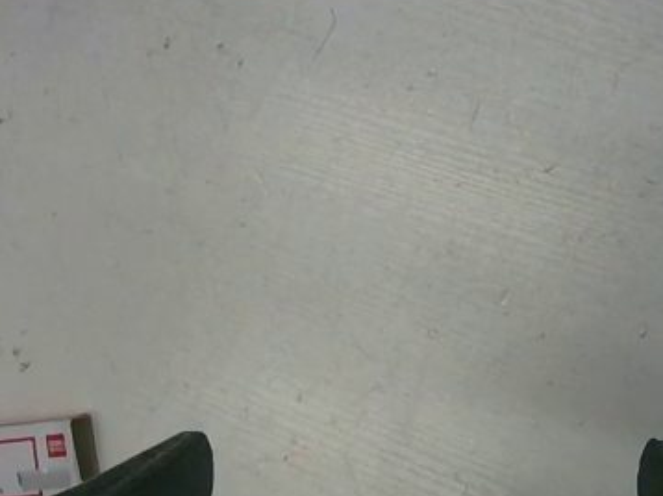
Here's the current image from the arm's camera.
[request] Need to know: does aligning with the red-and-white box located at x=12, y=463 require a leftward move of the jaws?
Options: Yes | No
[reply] Yes
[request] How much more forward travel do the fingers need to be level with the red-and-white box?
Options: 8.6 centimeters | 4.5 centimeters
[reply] 8.6 centimeters
